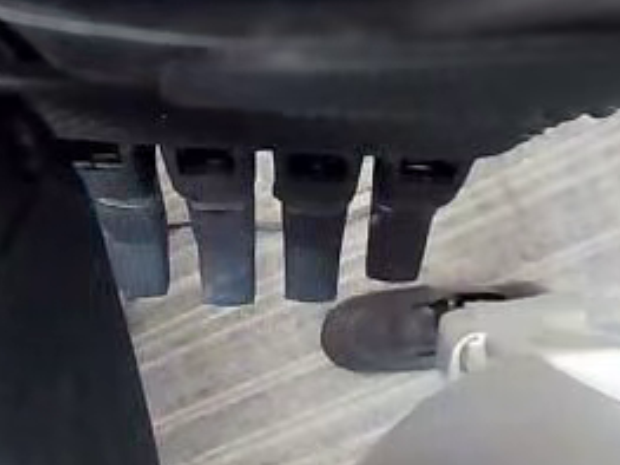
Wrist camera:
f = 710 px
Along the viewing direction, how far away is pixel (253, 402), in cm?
around 70.7 cm

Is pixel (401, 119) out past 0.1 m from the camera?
no

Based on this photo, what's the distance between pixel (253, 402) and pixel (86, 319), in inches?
around 26.0 in

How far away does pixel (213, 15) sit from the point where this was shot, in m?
around 0.056 m

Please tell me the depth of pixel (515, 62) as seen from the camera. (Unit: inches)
around 2.6 in

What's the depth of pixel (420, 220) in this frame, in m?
around 0.149 m

